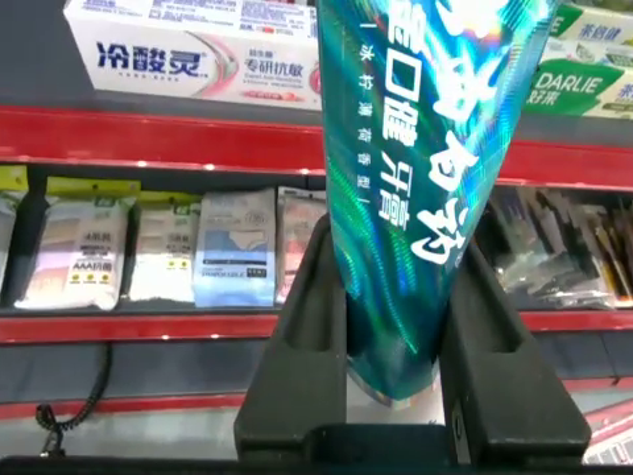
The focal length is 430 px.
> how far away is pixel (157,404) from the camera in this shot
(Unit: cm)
100.7 cm
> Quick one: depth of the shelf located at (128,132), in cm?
32.6 cm
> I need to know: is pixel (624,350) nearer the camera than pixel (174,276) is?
No
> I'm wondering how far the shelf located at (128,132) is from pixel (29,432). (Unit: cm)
99.2 cm
